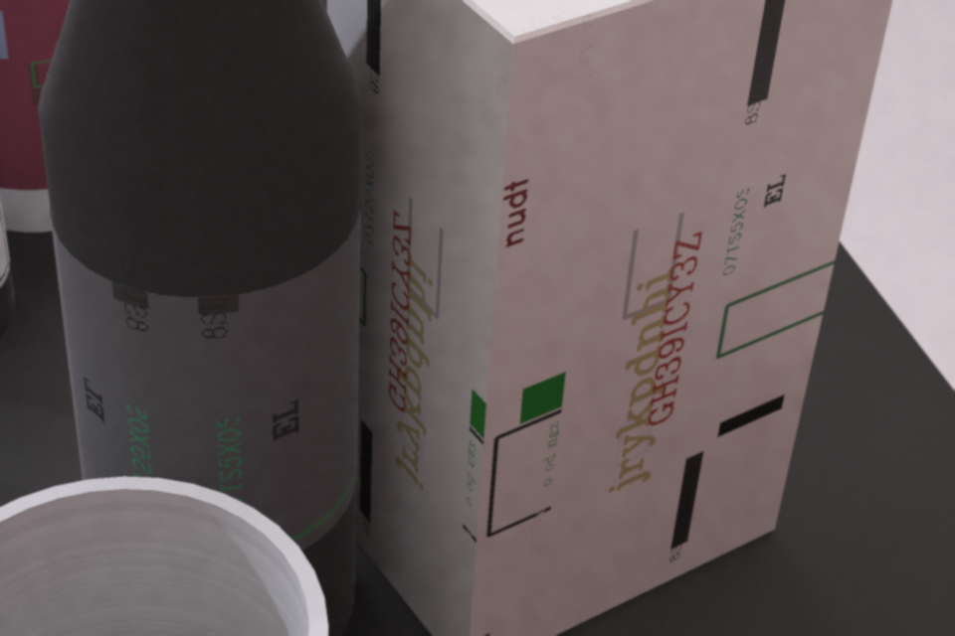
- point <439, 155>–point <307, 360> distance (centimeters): 4.8
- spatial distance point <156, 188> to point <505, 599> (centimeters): 13.6
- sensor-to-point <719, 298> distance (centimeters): 39.3
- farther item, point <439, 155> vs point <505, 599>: point <505, 599>
